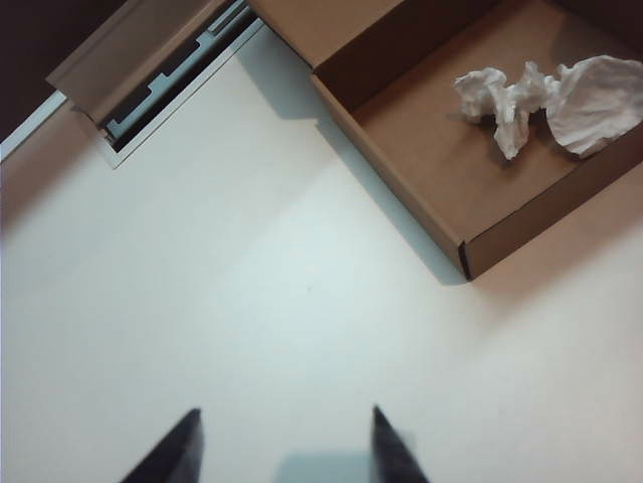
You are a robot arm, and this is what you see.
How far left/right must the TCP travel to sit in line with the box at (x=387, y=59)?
Around 2.1 inches to the right.
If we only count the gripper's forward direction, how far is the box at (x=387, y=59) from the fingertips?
13.1 inches forward.
